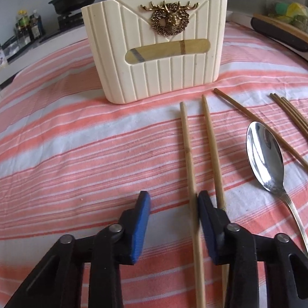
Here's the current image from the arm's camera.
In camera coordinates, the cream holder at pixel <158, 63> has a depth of 16.4 cm.
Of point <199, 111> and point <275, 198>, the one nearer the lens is point <275, 198>.
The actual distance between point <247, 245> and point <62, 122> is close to 21.9 cm.
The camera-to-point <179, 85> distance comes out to 19.3 cm.
